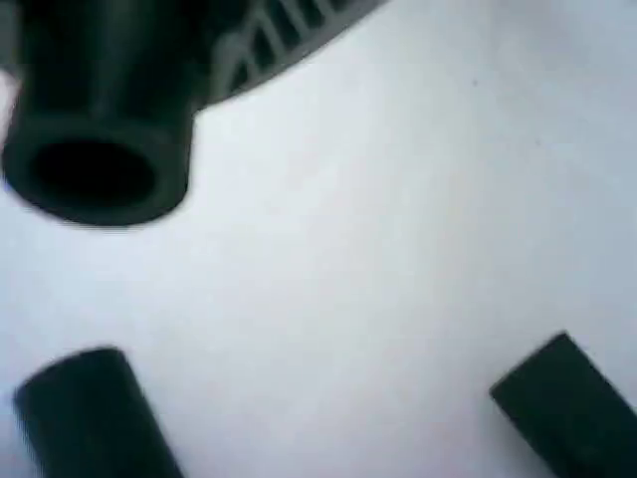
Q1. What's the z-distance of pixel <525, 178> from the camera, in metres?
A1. 0.195 metres

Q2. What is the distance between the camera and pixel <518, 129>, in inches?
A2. 7.3 inches

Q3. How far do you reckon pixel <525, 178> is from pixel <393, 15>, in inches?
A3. 3.5 inches

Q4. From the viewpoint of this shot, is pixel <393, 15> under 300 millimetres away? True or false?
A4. true

